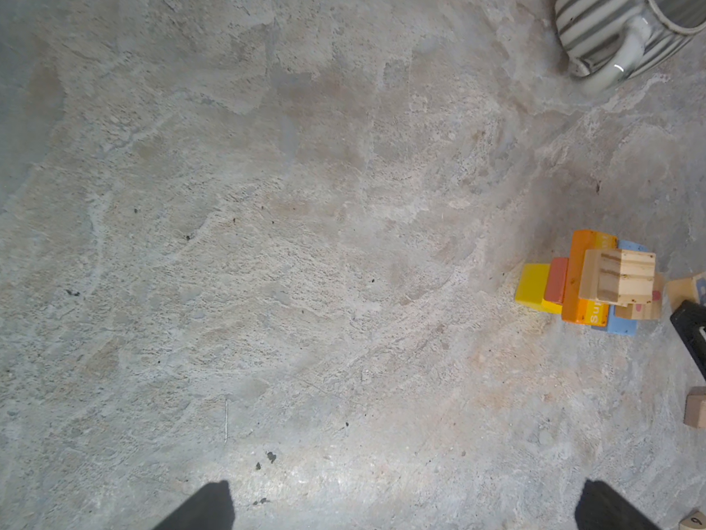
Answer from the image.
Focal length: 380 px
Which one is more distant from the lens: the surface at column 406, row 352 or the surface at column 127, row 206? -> The surface at column 406, row 352
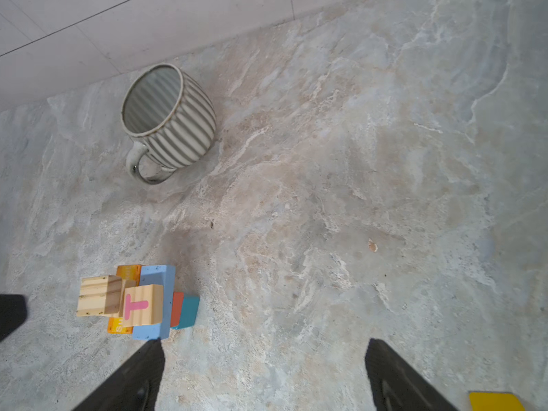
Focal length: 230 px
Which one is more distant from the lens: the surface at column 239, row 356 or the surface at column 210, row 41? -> The surface at column 210, row 41
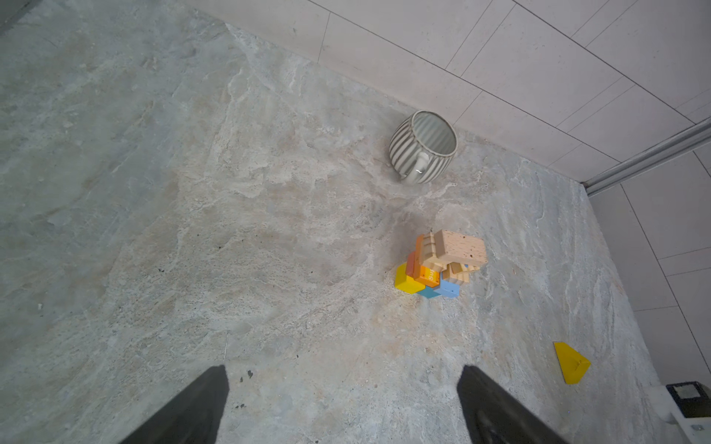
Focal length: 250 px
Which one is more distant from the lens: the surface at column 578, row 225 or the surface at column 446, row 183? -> The surface at column 578, row 225
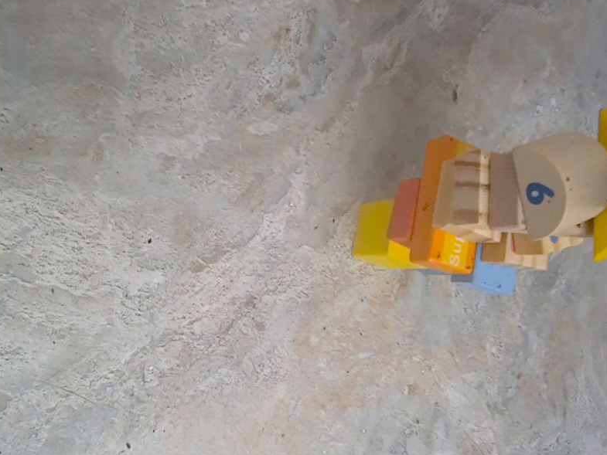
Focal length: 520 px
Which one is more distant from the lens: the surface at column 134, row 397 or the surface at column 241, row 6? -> The surface at column 241, row 6
